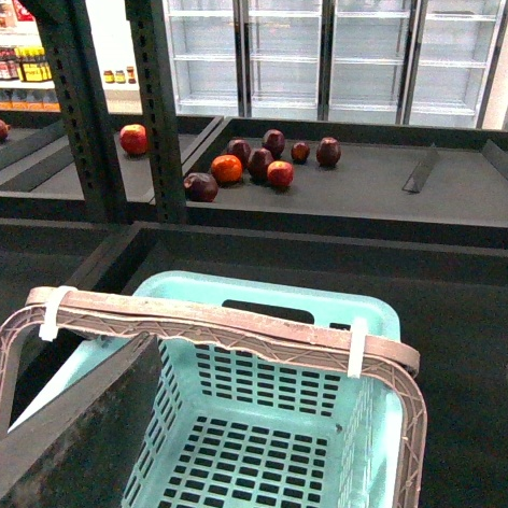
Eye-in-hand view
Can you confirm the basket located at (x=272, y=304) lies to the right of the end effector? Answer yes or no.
no
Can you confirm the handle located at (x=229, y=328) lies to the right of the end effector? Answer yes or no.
no
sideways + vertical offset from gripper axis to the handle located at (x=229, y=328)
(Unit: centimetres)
4.7 centimetres left / 10.0 centimetres down
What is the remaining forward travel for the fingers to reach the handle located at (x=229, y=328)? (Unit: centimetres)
~12.6 centimetres
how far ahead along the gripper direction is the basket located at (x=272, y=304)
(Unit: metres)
~0.310 metres
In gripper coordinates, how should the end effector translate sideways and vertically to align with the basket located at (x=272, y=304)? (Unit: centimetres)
3.0 centimetres left / 21.8 centimetres down
